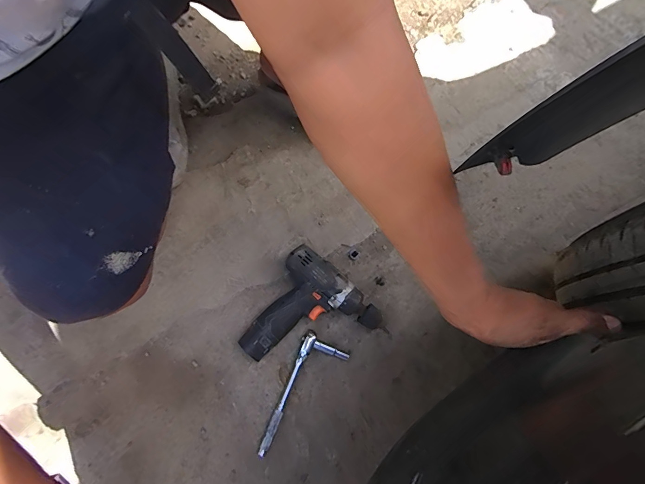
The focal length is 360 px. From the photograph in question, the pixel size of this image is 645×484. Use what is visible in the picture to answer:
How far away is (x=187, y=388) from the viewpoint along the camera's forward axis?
0.577 meters

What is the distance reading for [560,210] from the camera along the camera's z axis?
2.305ft

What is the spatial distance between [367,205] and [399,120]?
80 millimetres

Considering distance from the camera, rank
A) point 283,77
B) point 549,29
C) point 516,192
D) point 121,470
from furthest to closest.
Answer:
1. point 549,29
2. point 516,192
3. point 121,470
4. point 283,77

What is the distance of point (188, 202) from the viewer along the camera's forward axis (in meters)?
0.659

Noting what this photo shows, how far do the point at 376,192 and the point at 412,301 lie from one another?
0.402 meters

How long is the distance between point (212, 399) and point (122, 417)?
0.135 m

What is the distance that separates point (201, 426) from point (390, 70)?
557mm

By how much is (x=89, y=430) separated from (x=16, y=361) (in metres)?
0.157

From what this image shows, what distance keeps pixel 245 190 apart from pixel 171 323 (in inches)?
10.17

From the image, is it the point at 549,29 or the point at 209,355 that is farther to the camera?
the point at 549,29

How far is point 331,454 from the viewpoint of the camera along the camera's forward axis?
55.8cm

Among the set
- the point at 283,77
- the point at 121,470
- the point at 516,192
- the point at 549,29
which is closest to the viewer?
the point at 283,77

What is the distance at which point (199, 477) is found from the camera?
1.764 feet

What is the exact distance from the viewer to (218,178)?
67.3cm

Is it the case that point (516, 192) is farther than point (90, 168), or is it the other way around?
point (516, 192)

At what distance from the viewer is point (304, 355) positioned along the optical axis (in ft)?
1.891

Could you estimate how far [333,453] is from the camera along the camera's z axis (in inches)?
21.98

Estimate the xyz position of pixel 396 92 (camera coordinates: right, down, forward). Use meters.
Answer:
(0.049, -0.099, 0.241)

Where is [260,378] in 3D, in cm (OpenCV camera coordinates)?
(-10.0, 22.0, 58.9)

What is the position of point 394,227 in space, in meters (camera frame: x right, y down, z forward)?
(0.060, -0.012, 0.303)

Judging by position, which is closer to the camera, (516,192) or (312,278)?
(312,278)

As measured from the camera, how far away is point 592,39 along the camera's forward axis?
0.826 m
